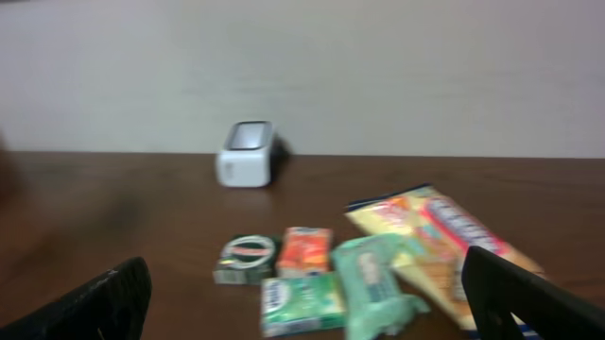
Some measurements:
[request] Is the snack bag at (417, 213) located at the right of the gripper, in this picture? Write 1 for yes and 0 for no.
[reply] 1
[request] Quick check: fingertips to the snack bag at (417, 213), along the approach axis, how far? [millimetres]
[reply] 210 millimetres
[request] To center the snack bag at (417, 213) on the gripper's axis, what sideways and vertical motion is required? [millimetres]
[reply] right by 126 millimetres; down by 111 millimetres
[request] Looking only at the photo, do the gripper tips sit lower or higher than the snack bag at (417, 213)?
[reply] lower
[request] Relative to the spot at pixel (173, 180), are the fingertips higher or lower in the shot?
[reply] lower
